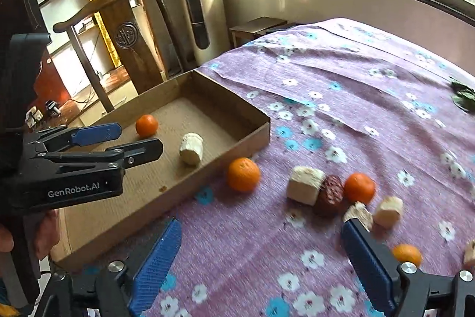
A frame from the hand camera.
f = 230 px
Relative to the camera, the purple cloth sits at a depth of 16.9 cm.
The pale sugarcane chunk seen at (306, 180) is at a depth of 20.8 cm.
